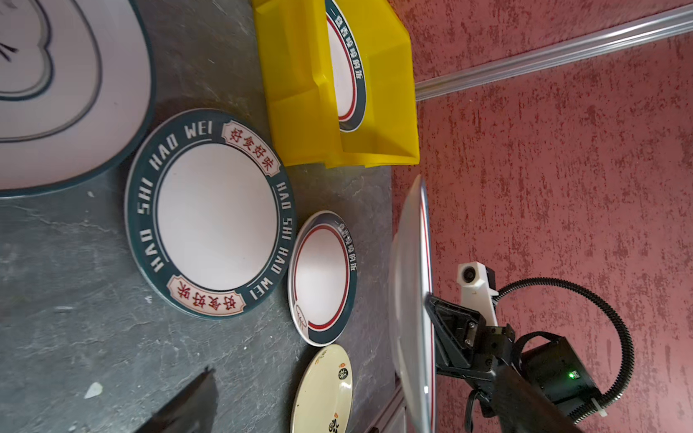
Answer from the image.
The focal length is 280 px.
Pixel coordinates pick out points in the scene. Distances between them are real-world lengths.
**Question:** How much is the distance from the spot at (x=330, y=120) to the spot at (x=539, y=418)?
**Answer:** About 274 millimeters.

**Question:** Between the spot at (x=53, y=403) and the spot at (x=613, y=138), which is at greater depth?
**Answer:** The spot at (x=613, y=138), it's more distant.

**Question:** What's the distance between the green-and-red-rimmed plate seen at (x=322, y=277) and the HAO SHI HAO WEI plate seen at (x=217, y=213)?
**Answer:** Looks like 195 millimeters.

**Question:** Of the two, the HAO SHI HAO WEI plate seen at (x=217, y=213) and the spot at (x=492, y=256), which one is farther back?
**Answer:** The spot at (x=492, y=256) is more distant.

